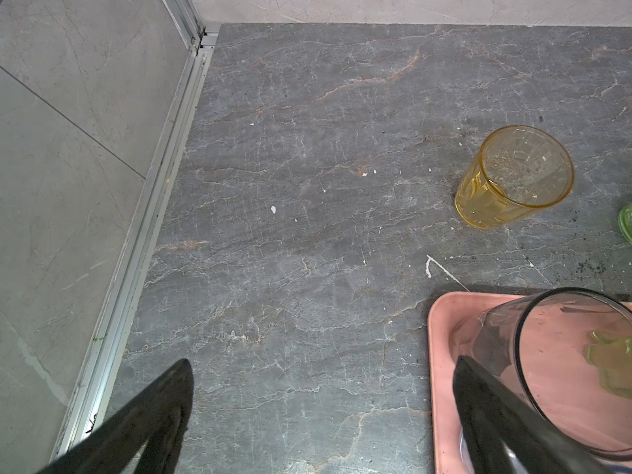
Q1. I'd like the distance from the camera to the smoky grey tumbler at (585, 369).
(a) 0.20 m
(b) 0.34 m
A1. (a)

Q2. Tell me the distance from the viewpoint to the point at (318, 424).
(a) 2.15 m
(b) 0.28 m
(c) 0.55 m
(d) 1.09 m
A2. (b)

Q3. please estimate depth for the point at (42, 444)
(a) 0.21 m
(b) 0.33 m
(c) 0.13 m
A3. (b)

Q4. Hey, which is nearer the camera, the point at (242, 450) or the point at (201, 294)?
(a) the point at (201, 294)
(b) the point at (242, 450)
A4. (b)

Q5. Straight-line distance, the smoky grey tumbler at (585, 369) to the point at (242, 450)?
(a) 0.15 m
(b) 0.63 m
(c) 0.31 m
A5. (c)

Q6. Of the point at (28, 203) and the point at (168, 91), which has the smaller depth?
(a) the point at (168, 91)
(b) the point at (28, 203)
A6. (b)

